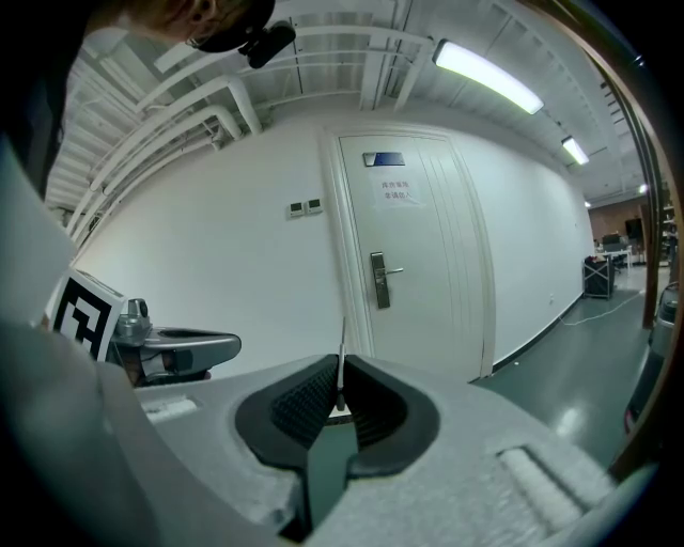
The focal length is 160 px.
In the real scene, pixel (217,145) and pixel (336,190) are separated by 107.9 centimeters, point to point.
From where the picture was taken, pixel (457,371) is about 94.1 centimeters away.
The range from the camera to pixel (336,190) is 90.3 centimeters.
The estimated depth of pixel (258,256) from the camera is 87.6 centimeters.
